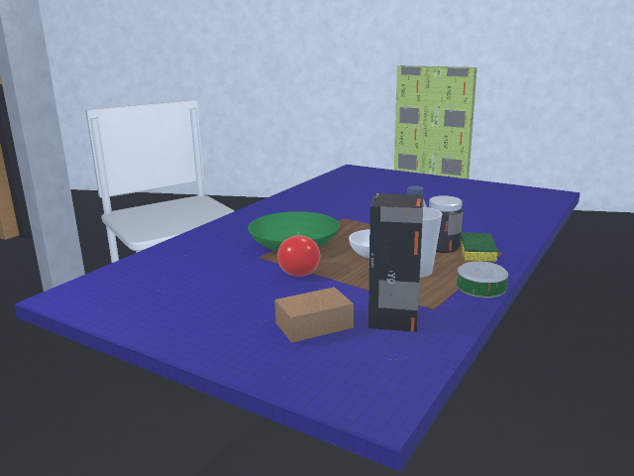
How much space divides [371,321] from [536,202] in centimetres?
79.4

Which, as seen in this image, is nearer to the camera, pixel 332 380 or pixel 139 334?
pixel 332 380

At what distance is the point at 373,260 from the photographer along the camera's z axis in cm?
85.4

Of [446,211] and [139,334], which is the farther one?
[446,211]

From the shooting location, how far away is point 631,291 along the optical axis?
2.55m

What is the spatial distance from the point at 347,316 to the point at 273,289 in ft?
0.64

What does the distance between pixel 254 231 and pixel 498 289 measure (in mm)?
514

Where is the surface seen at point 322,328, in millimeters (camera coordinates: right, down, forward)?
(8, 136, 873)

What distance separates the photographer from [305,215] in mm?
1297

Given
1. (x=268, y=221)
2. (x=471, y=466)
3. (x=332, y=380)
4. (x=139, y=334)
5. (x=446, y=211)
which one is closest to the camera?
(x=332, y=380)

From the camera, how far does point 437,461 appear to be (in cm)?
159.0

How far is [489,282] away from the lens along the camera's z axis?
96.9 cm

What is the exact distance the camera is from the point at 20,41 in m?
2.08

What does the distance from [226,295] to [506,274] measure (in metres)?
0.48

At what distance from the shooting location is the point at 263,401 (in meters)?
0.73

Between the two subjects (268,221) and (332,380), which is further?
(268,221)

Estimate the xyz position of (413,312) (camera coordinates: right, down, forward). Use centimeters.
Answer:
(14.5, 11.2, 87.1)

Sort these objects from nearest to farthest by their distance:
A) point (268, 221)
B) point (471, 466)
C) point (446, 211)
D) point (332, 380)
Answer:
point (332, 380) → point (446, 211) → point (268, 221) → point (471, 466)

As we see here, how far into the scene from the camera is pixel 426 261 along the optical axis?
1.05 metres

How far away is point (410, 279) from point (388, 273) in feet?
0.11

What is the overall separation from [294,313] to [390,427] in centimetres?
24.0

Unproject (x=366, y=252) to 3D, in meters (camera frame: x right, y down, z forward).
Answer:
(0.095, 0.028, 1.125)

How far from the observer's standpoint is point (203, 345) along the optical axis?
856 millimetres
